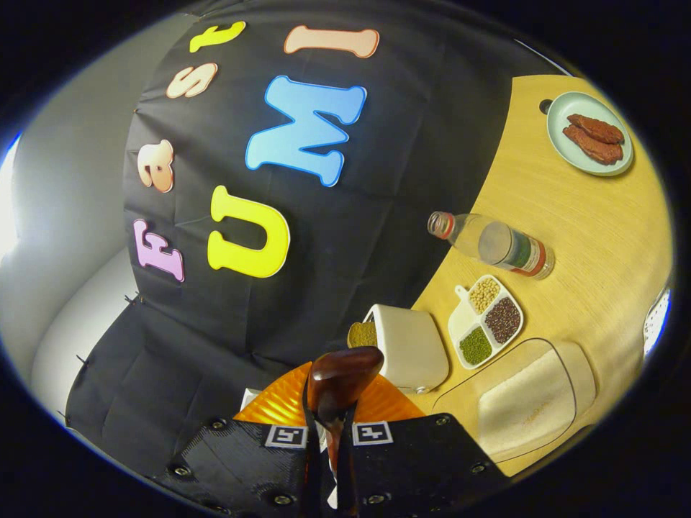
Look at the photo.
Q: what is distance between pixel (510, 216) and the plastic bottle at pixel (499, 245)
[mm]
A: 205 mm
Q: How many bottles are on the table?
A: There is one bottle on the table.
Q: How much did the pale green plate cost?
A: Can't tell from the photo.
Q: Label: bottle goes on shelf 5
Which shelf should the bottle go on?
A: The bottle should go on shelf 5.
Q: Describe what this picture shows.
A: A fisheye view shows a gripper in front of a wooden table with food items and containers, beside a black cloth decorated with colourful letters.
